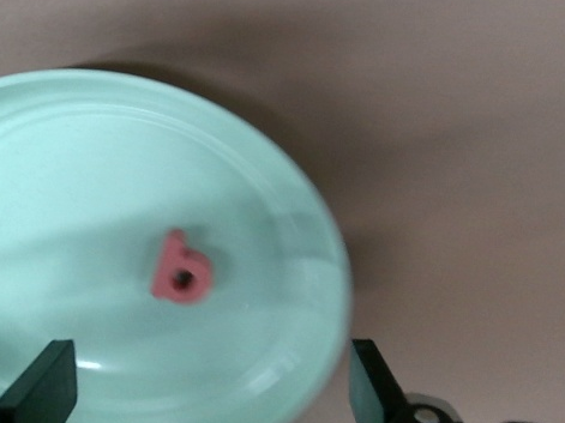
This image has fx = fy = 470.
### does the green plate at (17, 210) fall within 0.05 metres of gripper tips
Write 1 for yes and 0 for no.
0

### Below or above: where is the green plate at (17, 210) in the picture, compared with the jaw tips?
above

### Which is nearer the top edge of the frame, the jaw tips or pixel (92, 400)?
the jaw tips

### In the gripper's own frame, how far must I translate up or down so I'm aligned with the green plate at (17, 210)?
up by 0.044 metres

